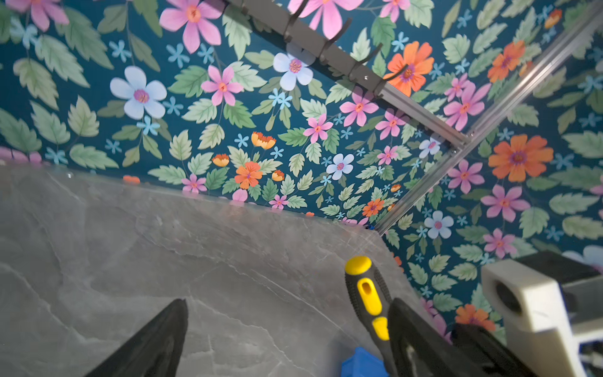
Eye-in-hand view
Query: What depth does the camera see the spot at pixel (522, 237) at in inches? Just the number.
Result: 20.0
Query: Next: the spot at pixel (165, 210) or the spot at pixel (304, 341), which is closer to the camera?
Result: spot at pixel (304, 341)
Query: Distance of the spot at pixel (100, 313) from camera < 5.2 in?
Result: no
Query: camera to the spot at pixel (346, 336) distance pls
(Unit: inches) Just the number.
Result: 17.5
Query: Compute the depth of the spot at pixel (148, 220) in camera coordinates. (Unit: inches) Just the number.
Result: 16.8
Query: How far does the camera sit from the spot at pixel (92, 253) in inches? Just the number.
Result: 13.5
